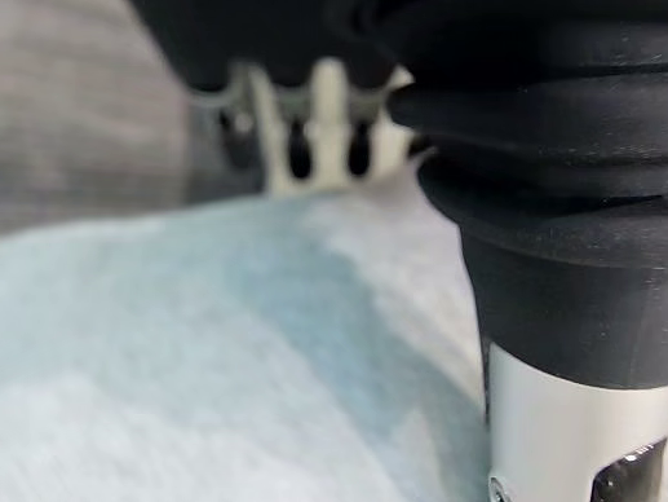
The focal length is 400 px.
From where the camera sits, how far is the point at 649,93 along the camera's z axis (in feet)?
0.254

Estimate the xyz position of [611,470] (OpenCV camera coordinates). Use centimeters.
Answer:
(8.5, 6.7, 12.2)

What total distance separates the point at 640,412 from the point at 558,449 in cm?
2.6

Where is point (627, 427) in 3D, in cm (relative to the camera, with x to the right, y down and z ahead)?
(7.4, 4.4, 10.1)

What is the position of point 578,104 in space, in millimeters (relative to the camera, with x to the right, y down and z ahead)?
(41, -24, 67)

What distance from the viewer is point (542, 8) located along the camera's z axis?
7.6 centimetres

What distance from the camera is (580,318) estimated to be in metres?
0.084

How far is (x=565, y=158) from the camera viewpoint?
0.070 m

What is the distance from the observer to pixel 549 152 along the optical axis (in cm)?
7.2

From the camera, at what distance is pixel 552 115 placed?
7.0 cm

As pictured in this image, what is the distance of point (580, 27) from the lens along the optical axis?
0.081m

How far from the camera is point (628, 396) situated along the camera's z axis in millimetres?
96

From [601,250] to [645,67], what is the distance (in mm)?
41

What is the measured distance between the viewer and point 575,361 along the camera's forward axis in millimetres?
90
